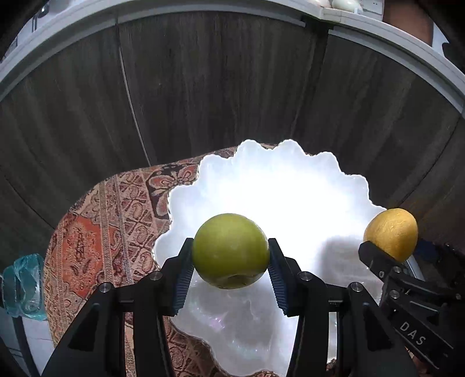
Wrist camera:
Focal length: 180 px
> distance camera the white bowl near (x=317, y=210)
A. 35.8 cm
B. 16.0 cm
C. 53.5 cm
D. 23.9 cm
D. 23.9 cm
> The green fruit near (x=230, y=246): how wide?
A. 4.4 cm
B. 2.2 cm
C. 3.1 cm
A. 4.4 cm
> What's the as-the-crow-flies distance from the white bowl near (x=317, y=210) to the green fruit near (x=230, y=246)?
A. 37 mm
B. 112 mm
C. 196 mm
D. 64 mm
C. 196 mm
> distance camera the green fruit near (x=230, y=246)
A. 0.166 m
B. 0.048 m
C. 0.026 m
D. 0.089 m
D. 0.089 m
